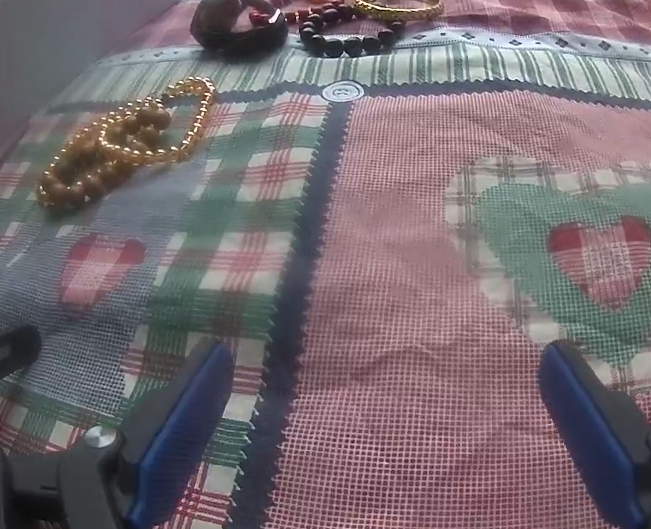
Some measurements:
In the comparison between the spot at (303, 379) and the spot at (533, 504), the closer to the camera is the spot at (533, 504).
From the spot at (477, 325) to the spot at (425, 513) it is 68 millimetres.
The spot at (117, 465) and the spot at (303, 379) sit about 91 millimetres from each other.
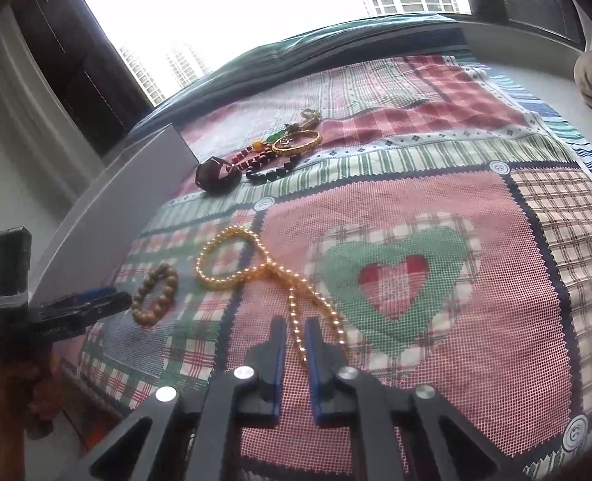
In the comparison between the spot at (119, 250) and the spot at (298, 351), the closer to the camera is the spot at (298, 351).
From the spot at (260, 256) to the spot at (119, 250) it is 290 millimetres.
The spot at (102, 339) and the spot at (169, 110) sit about 761 millimetres from each other.
